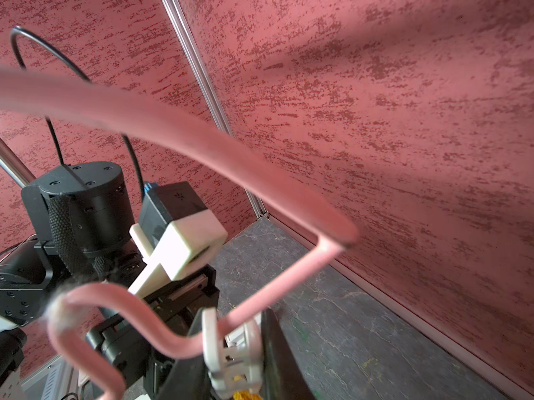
Q1. What is the depth value of the white clip located at (235, 363) in cm? Roughly is fine. Don't use digits.
A1. Eight centimetres

